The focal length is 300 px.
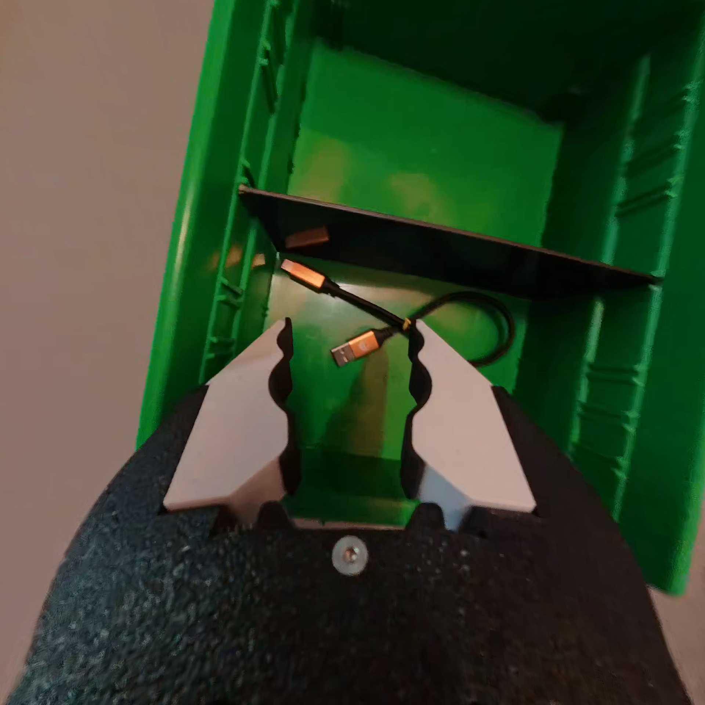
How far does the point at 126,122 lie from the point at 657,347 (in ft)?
1.03

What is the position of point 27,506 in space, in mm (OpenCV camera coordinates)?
(-192, 91, 175)

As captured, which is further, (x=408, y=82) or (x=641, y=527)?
(x=408, y=82)

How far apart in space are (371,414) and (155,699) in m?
0.17

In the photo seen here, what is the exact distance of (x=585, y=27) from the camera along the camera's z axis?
0.531 feet

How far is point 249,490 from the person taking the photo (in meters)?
0.06

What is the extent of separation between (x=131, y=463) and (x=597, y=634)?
91mm

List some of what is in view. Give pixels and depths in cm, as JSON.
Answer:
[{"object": "green plastic bin", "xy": [228, 191], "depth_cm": 10.9}, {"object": "black divider", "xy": [438, 244], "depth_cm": 14.4}]

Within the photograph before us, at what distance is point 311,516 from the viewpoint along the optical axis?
15.0cm

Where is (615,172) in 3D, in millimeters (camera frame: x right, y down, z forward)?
(153, -105, 172)

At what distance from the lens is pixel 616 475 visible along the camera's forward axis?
147 mm

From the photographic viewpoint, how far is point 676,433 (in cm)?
12.9

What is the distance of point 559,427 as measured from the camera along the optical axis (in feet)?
0.59

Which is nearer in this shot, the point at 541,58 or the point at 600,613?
the point at 600,613

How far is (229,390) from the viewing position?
0.299 ft

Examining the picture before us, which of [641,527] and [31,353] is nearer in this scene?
[641,527]

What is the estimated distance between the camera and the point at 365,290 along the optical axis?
0.651 feet

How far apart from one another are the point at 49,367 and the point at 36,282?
50 millimetres
